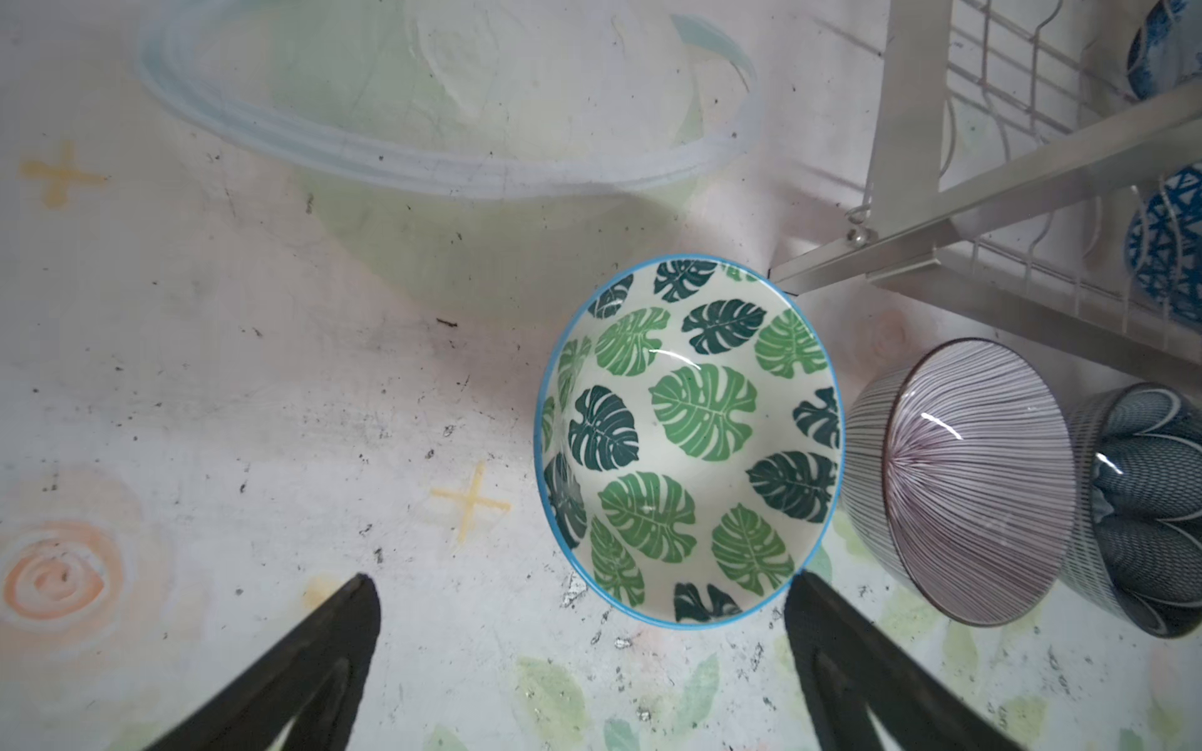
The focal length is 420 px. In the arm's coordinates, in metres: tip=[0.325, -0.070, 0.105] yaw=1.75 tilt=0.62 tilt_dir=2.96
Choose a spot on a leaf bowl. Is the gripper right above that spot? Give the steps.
Leaf bowl: at (690, 426)
Where the gripper would land: (528, 510)
Error right in the picture ≈ 0.074 m
Error up in the picture ≈ 0.033 m
Picture right, in the arm's axes = (cos(yaw), sin(yaw)) = (cos(1.75), sin(1.75)) = (-0.178, 0.984)
Picture up, in the arm's axes = (-sin(yaw), cos(yaw)) = (-0.984, -0.178)
Move = error right × picture right + error up × picture up = 0.074 × (-0.178, 0.984) + 0.033 × (-0.984, -0.178) = (-0.046, 0.067) m
Target = tip + move = (0.325, -0.070) + (-0.046, 0.067) = (0.279, -0.003) m
Distance to move = √((-0.046)² + 0.067²) = 0.081 m
Lined up (within 0.02 m)? 0.081 ≥ 0.02, so no
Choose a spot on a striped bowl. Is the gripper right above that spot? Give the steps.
Striped bowl: at (958, 480)
Where the gripper would land: (528, 510)
Error right in the picture ≈ 0.222 m
Error up in the picture ≈ 0.006 m
Picture right, in the arm's axes = (cos(yaw), sin(yaw)) = (cos(1.75), sin(1.75)) = (-0.178, 0.984)
Picture up, in the arm's axes = (-sin(yaw), cos(yaw)) = (-0.984, -0.178)
Move = error right × picture right + error up × picture up = 0.222 × (-0.178, 0.984) + 0.006 × (-0.984, -0.178) = (-0.045, 0.217) m
Target = tip + move = (0.325, -0.070) + (-0.045, 0.217) = (0.280, 0.147) m
Distance to move = √((-0.045)² + 0.217²) = 0.222 m
Lined up (within 0.02 m)? 0.222 ≥ 0.02, so no
